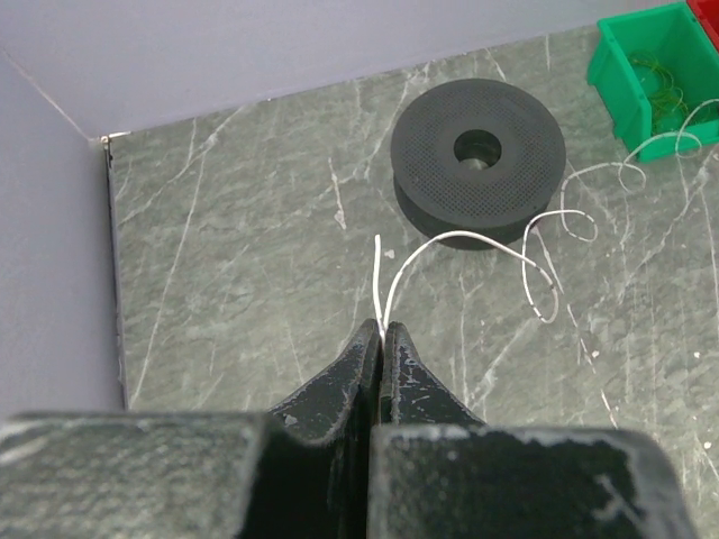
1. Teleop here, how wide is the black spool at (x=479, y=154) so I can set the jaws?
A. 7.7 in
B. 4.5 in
A
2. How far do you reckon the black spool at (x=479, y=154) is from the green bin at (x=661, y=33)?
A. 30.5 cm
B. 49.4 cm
A
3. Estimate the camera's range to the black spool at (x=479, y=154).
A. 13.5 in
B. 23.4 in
B
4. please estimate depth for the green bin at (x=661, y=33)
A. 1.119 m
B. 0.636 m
B
